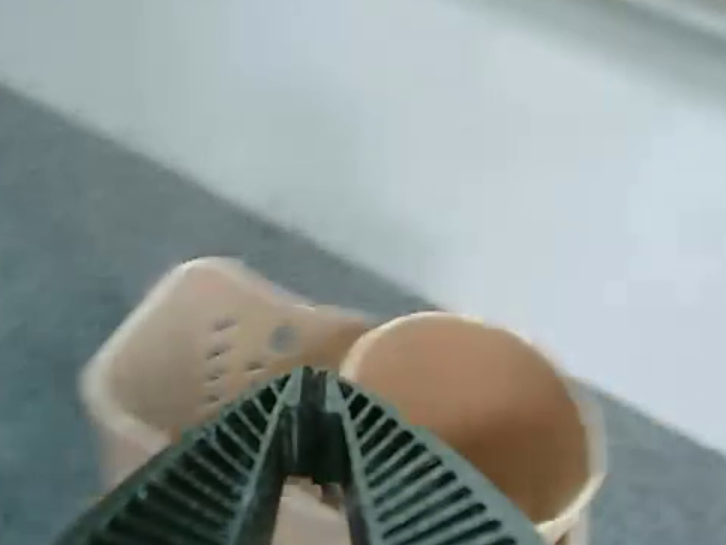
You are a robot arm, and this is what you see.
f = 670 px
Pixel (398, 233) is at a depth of 0.47 metres.
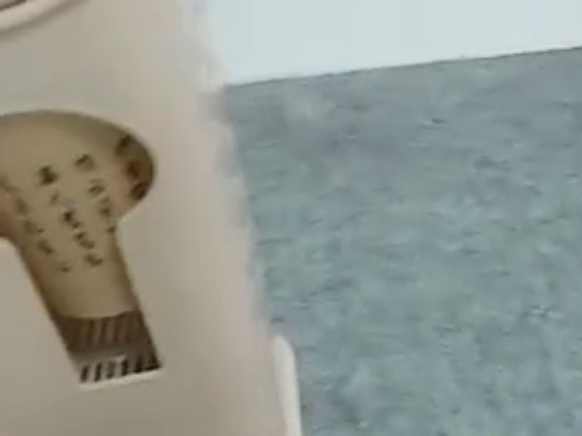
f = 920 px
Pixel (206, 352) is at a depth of 0.23 metres.
